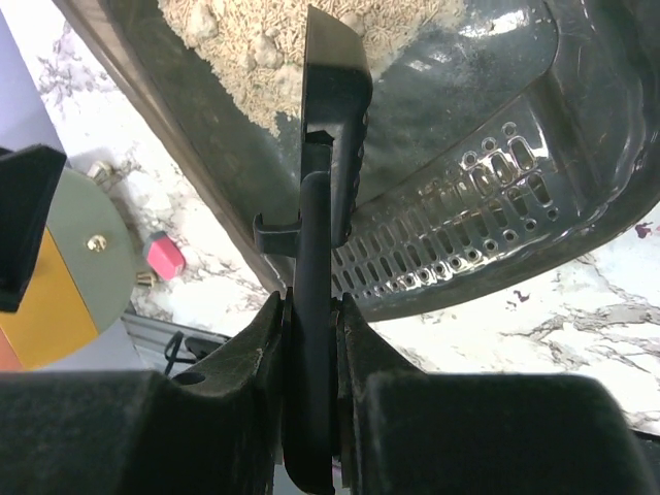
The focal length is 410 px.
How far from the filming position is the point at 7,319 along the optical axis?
427mm

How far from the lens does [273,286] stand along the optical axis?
27.9 cm

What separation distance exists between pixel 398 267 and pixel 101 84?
0.42m

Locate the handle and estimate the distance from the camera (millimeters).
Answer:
(315, 237), 140 millimeters

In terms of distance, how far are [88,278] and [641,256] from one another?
53.0cm

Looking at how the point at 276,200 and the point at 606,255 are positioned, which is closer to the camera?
the point at 606,255

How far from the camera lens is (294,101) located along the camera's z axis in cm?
29.3

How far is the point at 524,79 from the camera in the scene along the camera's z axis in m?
0.21

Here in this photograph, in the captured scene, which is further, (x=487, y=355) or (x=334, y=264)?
(x=487, y=355)

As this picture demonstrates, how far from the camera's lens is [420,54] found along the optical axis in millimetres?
237

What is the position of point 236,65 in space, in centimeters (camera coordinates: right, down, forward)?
(-7.2, -13.9, 30.1)

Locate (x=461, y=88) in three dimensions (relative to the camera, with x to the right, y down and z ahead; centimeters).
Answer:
(7.4, -9.4, 23.2)

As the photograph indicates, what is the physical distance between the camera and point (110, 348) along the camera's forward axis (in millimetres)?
697

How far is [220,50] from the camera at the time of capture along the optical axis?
0.30 meters

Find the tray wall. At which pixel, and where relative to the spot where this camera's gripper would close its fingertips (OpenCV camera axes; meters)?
(463,237), offset (0.068, -0.026, 0.044)

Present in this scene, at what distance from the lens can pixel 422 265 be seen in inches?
8.39

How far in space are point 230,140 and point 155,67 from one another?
73 millimetres

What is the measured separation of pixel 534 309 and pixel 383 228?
0.12 metres

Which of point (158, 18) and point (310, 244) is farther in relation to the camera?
point (158, 18)
